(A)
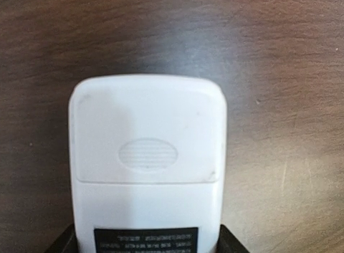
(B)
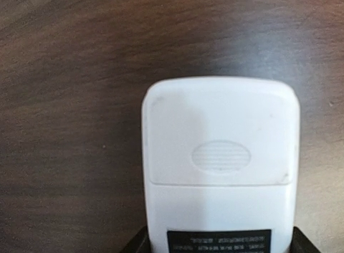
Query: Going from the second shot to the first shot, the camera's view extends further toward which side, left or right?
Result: Right
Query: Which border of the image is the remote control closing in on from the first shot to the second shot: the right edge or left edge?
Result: Right edge
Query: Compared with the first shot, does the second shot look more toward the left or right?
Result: Left
